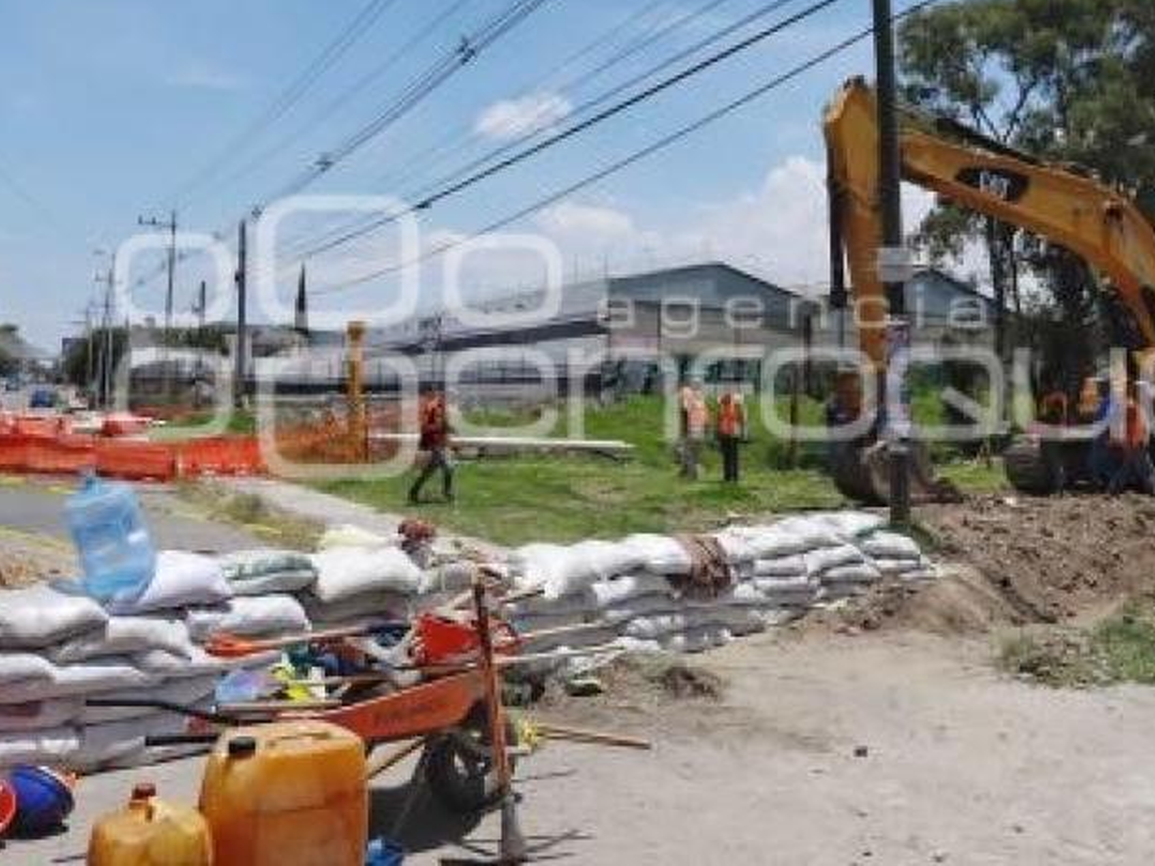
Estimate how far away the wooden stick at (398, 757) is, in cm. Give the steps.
Endpoints: (367, 774), (421, 740)
True span ≈ 27.3 cm
Span in pixels = √((421 - 367)² + (774 - 740)²) = 64 px
Focal length ≈ 1500 px
Distance = focal length × true span / span in pixels = 1500 × 27.3 / 64 = 639.8 cm
